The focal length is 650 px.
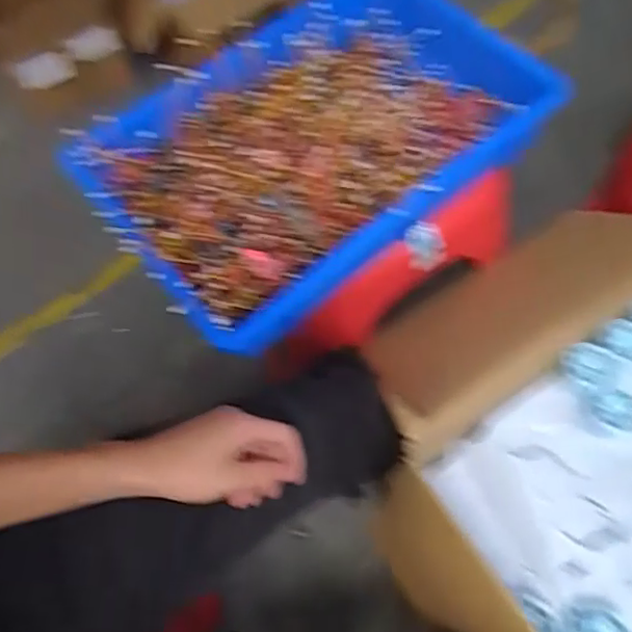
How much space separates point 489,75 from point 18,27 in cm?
99.8

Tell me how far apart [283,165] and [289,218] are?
0.179ft

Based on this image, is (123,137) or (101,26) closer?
(123,137)

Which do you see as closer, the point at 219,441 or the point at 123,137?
the point at 219,441

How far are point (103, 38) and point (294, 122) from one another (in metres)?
0.779

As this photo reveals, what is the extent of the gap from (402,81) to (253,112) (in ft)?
0.569

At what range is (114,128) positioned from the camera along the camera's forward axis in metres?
0.655

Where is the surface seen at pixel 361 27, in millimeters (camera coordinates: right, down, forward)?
(52, -323, 719)

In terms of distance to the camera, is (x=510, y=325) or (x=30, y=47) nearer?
(x=510, y=325)

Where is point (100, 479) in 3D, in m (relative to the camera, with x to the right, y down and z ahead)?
(-0.149, 0.114, 0.464)

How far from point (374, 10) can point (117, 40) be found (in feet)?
2.321

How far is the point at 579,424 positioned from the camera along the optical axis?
73.5 centimetres

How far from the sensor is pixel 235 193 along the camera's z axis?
2.112 ft

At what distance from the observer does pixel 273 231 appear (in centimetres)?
64.2

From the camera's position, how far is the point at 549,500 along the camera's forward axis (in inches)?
27.95

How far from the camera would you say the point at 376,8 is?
72.1 cm

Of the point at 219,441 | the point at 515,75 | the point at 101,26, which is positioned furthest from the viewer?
the point at 101,26

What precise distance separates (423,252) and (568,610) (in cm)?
40.2

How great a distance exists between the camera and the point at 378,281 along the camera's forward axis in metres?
0.701

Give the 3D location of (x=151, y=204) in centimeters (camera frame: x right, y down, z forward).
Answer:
(-16.4, -11.3, 66.6)

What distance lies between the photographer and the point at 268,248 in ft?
2.086

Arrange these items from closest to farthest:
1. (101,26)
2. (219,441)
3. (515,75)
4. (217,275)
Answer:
(219,441)
(217,275)
(515,75)
(101,26)

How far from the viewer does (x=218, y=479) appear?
1.581 feet
